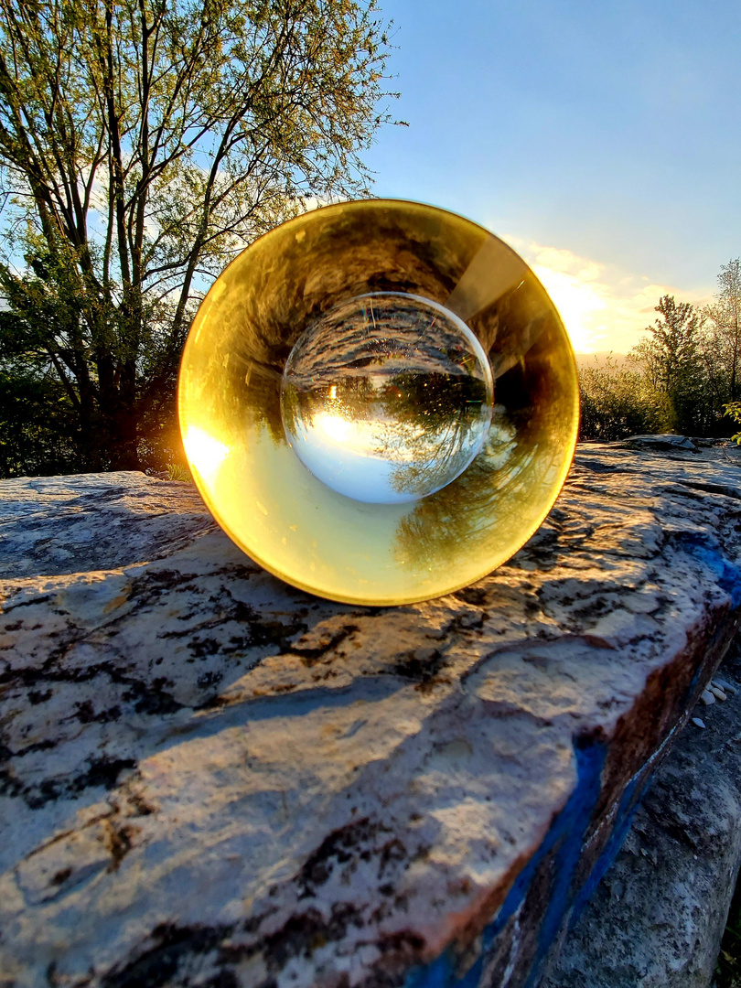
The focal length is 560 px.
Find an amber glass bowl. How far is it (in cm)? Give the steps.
Pixel: (273, 467)
Edges: (314, 211), (435, 594)
Apparent size = sqrt((435 - 314)^2 + (594 - 211)^2) = 402 px
True size ≈ 14.2 cm
Depth = focal length * true size / apparent size = 560 * 14.2 / 402 = 19.8 cm
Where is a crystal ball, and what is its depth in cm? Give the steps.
Pixel: (387, 398)
Edges: (291, 444), (482, 350)
Apparent size = sqrt((482 - 291)^2 + (444 - 350)^2) = 213 px
True size ≈ 8.2 cm
Depth = focal length * true size / apparent size = 560 * 8.2 / 213 = 21.6 cm
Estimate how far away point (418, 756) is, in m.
0.14
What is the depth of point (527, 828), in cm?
12.5
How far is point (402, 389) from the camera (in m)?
0.22
